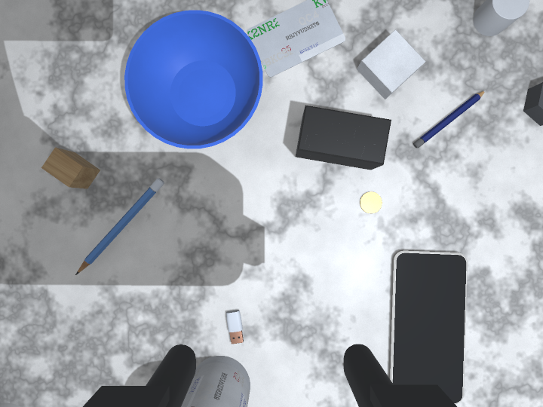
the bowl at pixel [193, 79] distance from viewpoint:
13.7 inches
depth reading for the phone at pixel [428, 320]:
13.2 inches
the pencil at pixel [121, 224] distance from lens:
13.6 inches
